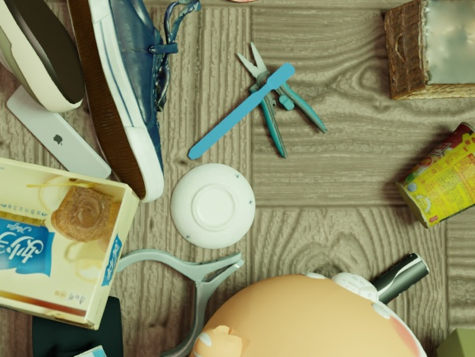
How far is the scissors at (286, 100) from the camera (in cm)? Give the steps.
Opposite edges: (251, 41), (285, 157)
True span parallel to the image plane ≈ 15.0 cm
Apparent span = √((285 - 251)² + (157 - 41)²) = 121 px
Focal length ≈ 760 px
Depth = focal length × true span / apparent span = 760 × 15.0 / 121 = 94.2 cm
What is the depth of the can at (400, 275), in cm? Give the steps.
Opposite edges: (378, 298), (425, 263)
True span parallel to the image plane ≈ 7.3 cm
Apparent span = √((425 - 378)² + (298 - 263)²) = 59 px
Depth = focal length × true span / apparent span = 760 × 7.3 / 59 = 94.0 cm
